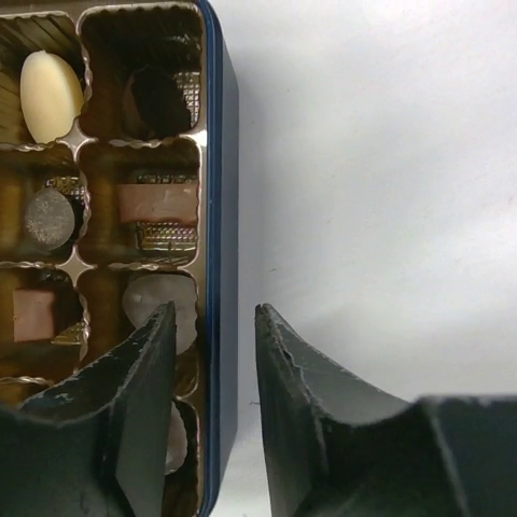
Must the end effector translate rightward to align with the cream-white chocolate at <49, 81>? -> Nope.
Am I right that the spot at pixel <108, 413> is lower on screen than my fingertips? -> Yep.
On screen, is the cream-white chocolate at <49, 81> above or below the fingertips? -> In the image, the cream-white chocolate at <49, 81> is above the fingertips.
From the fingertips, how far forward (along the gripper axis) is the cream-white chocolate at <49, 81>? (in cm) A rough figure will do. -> The approach-axis offset between the TCP and the cream-white chocolate at <49, 81> is 8 cm.
